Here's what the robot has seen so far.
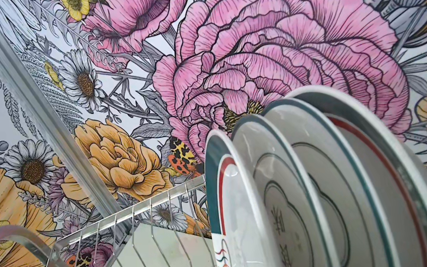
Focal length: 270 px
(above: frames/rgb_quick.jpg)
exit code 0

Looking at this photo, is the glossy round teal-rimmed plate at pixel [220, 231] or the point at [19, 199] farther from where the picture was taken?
The point at [19, 199] is farther.
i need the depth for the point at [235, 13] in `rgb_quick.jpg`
0.34 m or so.
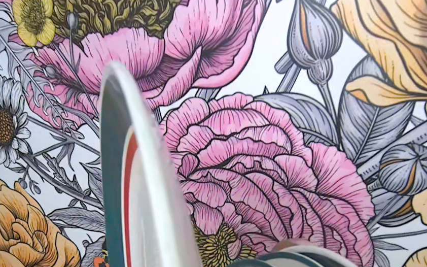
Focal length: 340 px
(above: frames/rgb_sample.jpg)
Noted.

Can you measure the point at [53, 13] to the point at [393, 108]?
Just about 0.37 m.
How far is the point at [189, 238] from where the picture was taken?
It's 0.08 m away.
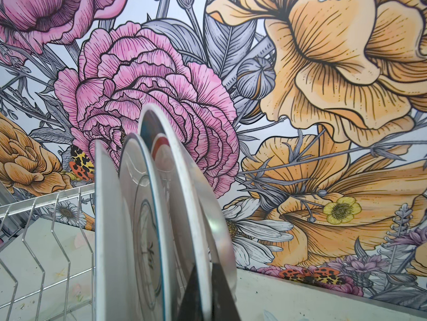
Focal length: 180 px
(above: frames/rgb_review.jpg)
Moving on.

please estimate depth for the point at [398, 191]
Maybe 0.30 m.
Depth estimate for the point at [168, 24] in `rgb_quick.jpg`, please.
I'd estimate 0.38 m.
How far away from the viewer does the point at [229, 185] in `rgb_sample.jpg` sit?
Looks like 0.40 m.
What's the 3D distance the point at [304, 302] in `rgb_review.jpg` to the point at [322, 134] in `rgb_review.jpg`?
I get 0.39 m.
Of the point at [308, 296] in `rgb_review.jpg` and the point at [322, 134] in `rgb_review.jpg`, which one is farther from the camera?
The point at [308, 296] in `rgb_review.jpg`, by depth.
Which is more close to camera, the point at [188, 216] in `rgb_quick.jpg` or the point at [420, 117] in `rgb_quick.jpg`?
Closer: the point at [420, 117] in `rgb_quick.jpg`
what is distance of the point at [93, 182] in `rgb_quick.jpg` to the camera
Maybe 0.69 m.
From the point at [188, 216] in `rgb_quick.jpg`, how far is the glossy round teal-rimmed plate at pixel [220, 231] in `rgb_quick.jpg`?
0.41 m or so.
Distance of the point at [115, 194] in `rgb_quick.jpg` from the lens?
I'd say 0.73 m.
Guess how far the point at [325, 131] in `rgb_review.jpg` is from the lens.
Maybe 0.27 m.
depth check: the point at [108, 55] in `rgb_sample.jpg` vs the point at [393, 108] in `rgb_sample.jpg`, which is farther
The point at [108, 55] in `rgb_sample.jpg` is deeper.
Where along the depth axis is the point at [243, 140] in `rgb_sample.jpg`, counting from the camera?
About 0.38 m from the camera.
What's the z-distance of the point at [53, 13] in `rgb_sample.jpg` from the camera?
0.42 m or so.
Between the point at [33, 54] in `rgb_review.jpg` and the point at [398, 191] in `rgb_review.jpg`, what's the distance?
0.62 m
